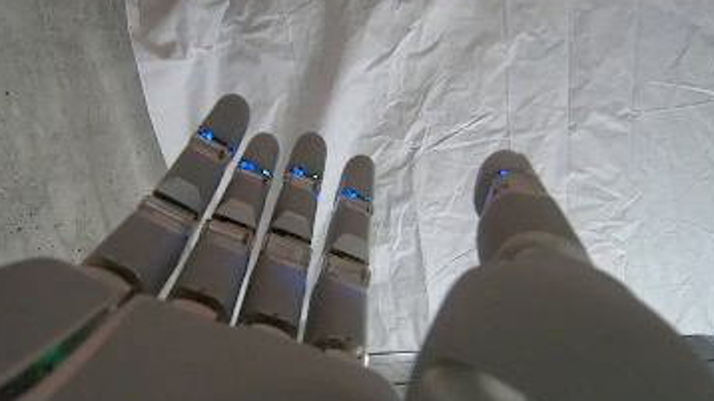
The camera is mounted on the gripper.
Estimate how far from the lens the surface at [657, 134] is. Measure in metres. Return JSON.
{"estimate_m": 0.917}
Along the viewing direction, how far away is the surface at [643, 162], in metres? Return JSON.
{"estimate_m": 0.933}
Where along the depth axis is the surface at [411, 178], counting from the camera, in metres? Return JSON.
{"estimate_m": 0.943}
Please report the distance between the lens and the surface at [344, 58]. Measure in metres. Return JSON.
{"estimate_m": 0.845}
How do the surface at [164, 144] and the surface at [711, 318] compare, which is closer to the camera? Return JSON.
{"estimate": "surface at [164, 144]"}
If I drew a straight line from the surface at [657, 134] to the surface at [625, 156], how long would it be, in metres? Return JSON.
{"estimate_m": 0.066}
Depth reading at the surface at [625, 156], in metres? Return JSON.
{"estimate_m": 0.929}
